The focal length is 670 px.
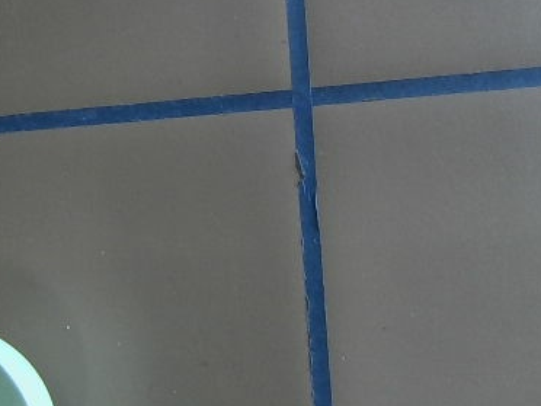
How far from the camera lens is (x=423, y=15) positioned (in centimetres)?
34.7

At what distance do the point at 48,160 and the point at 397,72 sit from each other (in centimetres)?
20.0

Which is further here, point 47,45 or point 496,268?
point 47,45

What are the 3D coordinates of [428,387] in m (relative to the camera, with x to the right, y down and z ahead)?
(0.082, 0.095, 0.354)

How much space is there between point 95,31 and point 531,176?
9.82 inches

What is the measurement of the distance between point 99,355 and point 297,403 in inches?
4.40

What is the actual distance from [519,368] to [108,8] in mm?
293

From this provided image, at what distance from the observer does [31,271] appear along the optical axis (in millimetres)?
386

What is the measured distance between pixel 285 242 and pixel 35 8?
0.194 meters

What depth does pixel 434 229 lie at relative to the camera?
0.351 m

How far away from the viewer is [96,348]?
0.382 m

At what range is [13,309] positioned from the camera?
38.9 centimetres

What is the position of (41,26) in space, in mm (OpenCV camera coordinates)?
(-130, -100, 380)

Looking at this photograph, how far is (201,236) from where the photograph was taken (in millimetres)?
370

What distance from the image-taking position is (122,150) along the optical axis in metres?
0.375

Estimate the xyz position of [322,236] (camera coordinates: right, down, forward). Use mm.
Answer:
(28, 18, 360)

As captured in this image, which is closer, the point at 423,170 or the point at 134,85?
the point at 423,170

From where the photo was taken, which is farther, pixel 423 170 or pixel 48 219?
pixel 48 219

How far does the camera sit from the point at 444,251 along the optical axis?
35.0 centimetres

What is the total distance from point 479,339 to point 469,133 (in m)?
0.107

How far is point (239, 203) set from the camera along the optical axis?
36.6 cm
